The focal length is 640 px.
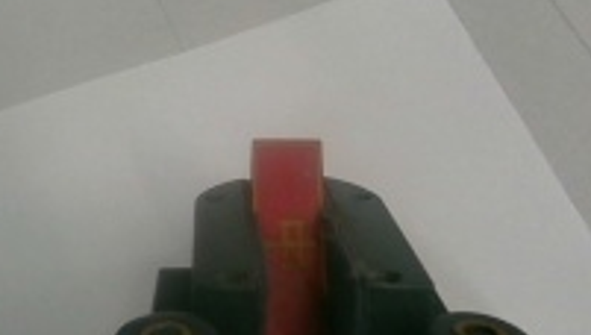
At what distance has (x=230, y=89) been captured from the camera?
0.148 meters

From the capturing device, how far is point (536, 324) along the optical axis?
0.134m

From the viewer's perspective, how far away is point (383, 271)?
0.263 feet

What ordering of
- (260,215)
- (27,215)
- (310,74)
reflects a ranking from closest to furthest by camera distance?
(260,215) < (27,215) < (310,74)

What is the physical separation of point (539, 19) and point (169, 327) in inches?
5.22

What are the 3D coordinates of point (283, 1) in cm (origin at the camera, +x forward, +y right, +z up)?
(16.1, -0.3, 4.1)

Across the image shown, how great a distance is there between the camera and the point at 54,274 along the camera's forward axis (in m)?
0.126

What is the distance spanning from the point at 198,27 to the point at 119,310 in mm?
71

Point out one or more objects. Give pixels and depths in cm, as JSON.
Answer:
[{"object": "white paper sheet", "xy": [48, 213], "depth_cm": 13.1}, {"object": "small red stamp block", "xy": [286, 233], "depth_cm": 9.7}]

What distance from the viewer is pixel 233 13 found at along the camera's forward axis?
15.8cm

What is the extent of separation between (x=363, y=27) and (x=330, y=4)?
0.033 feet

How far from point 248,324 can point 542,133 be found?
4.02 inches

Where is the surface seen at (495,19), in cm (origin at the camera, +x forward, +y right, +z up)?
(16.6, 4.9, 3.6)

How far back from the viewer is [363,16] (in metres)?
0.161

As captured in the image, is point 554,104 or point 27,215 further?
point 554,104

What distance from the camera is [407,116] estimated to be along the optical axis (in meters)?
0.150

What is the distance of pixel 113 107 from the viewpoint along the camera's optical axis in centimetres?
14.2
